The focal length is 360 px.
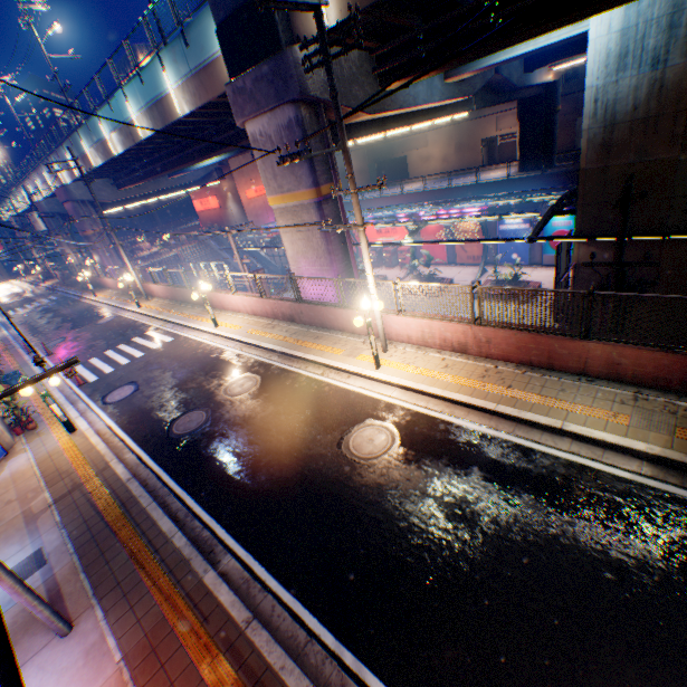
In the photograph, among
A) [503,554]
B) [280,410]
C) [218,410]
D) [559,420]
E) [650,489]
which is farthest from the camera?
[218,410]

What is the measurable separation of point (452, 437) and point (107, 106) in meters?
27.2

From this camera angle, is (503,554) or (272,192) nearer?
(503,554)

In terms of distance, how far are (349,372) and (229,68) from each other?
12.0 meters

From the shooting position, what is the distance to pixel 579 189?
53.1 feet

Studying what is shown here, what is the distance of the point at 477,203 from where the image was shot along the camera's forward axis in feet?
79.5

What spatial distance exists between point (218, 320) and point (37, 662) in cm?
1446

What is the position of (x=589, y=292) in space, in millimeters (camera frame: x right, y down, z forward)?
(5380, -1122, 7911)

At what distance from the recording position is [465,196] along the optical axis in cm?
3128

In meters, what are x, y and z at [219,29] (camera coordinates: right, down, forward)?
(-4.37, -11.06, 12.60)

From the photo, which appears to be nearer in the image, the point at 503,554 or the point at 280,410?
the point at 503,554

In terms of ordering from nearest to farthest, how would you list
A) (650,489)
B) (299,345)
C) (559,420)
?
1. (650,489)
2. (559,420)
3. (299,345)

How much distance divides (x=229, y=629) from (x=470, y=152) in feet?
183

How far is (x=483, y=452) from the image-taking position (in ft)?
25.4

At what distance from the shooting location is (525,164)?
35.1 m

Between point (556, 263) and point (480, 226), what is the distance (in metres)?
12.4

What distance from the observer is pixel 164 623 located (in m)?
5.88

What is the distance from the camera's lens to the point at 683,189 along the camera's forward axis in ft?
46.3

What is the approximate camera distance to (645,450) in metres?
6.71

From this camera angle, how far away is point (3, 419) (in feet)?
42.4

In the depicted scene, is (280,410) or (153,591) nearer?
(153,591)

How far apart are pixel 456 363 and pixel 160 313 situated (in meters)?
19.0

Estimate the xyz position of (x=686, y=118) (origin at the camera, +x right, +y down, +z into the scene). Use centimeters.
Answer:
(1242, -813, 1317)
